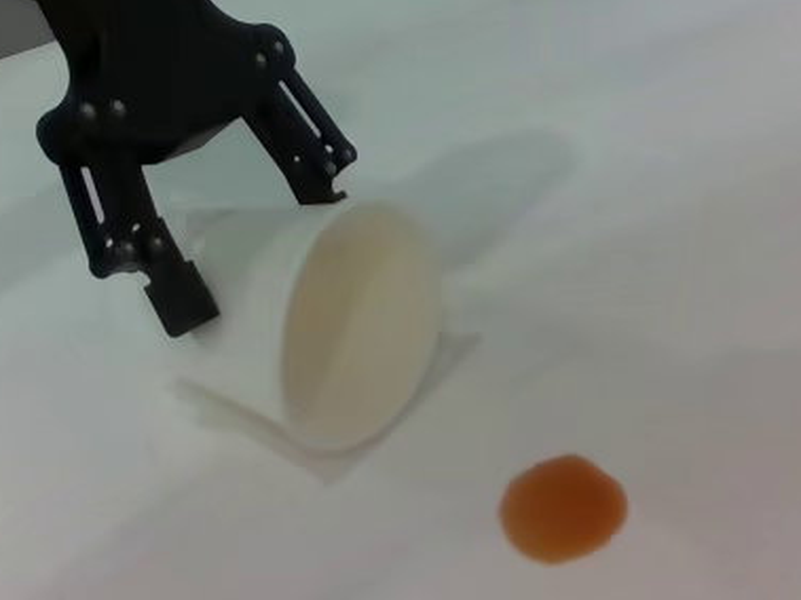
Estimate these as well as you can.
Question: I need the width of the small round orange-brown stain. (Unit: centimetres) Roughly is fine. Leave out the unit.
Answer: 3

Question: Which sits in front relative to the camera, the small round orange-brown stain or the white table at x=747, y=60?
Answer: small round orange-brown stain

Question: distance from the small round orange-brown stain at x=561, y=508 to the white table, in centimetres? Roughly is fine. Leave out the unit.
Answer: 28

